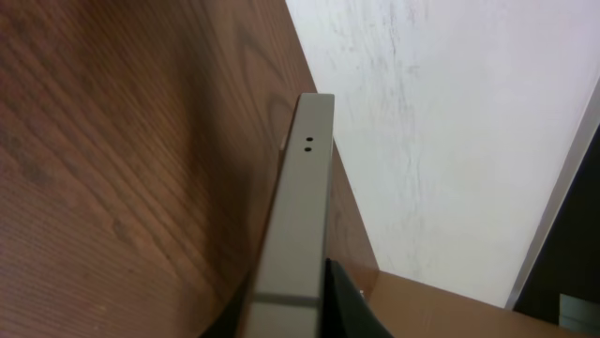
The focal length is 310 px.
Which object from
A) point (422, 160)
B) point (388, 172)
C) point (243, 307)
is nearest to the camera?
point (243, 307)

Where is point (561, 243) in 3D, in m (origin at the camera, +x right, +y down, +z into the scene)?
(0.520, 0.149, 0.606)

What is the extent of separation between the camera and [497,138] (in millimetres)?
437

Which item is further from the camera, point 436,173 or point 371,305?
point 371,305

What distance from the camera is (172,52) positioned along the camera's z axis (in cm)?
28.7

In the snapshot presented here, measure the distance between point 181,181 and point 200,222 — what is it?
0.057m

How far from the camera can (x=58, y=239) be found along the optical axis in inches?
9.19

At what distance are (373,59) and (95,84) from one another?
0.333 m

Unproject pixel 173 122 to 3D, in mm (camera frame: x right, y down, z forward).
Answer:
(-127, -46, 300)

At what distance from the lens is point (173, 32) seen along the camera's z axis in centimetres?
28.4

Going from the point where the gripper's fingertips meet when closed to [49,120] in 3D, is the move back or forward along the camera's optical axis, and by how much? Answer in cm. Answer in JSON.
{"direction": "forward", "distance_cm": 12.1}

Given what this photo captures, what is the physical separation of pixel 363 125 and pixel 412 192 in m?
0.192

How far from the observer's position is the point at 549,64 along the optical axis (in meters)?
0.334

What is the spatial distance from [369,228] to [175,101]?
2.166ft

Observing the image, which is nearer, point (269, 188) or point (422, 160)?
point (269, 188)

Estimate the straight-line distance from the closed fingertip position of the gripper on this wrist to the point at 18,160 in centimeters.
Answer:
22.6

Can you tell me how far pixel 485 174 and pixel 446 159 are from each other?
2.57 inches

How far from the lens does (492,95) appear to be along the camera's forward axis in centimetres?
39.0

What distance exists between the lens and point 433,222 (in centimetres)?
67.4

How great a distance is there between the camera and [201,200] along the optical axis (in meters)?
0.344

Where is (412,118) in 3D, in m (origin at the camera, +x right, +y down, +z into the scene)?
(0.172, -0.079, 0.477)

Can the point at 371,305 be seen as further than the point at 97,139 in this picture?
Yes

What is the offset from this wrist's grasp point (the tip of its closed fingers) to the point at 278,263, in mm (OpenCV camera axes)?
(-5, -11, -21)

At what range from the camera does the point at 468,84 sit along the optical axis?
39.1cm

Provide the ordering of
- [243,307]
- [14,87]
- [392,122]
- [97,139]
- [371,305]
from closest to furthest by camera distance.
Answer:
[243,307] < [14,87] < [97,139] < [392,122] < [371,305]

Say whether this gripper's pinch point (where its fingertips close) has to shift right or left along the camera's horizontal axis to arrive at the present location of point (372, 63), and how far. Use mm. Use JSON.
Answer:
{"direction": "right", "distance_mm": 100}

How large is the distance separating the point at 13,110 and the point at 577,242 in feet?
2.776
